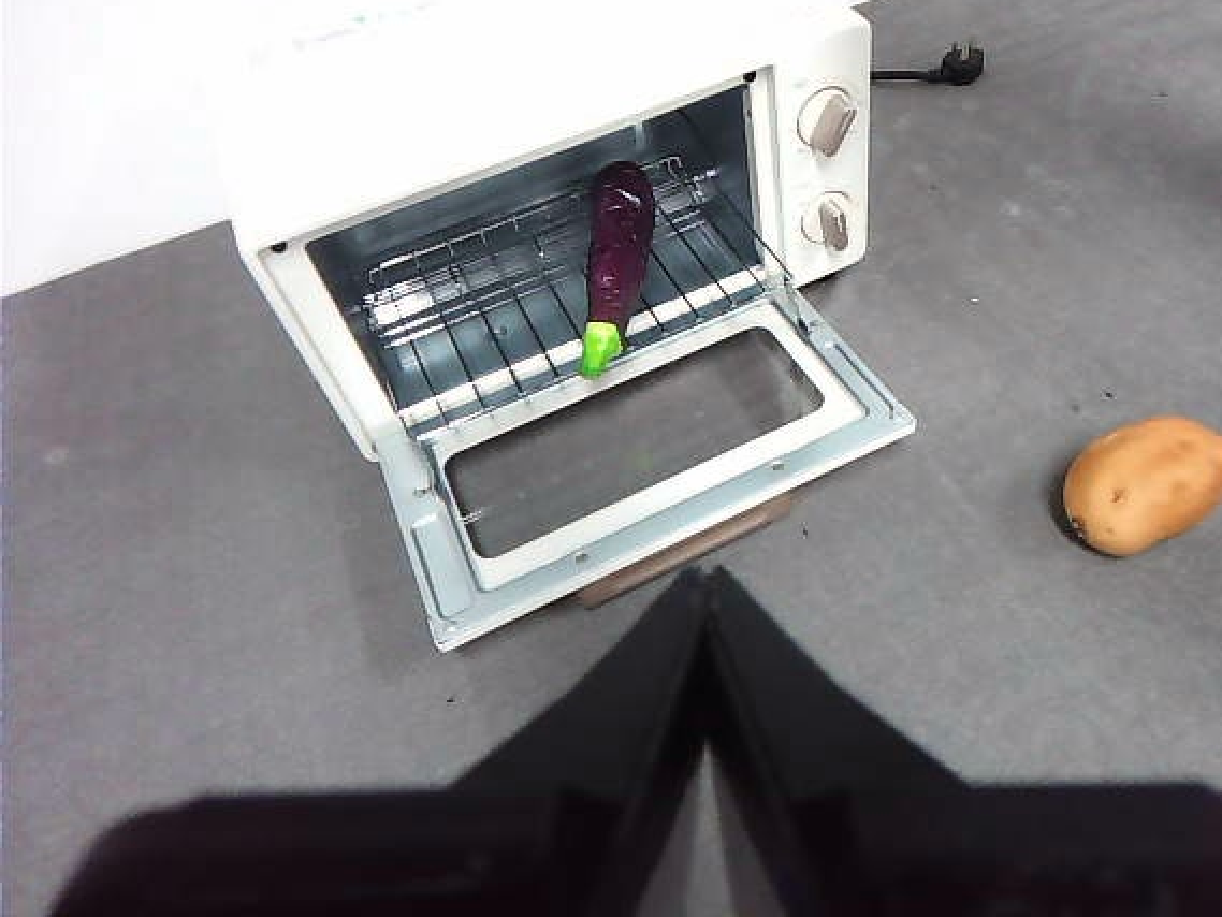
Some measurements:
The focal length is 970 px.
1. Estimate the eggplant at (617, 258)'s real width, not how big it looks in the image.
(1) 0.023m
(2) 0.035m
2
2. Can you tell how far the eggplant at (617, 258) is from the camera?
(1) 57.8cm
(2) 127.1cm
1
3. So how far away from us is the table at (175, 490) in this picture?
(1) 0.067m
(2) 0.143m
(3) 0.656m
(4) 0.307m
3
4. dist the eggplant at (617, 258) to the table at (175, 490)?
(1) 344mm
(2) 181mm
1
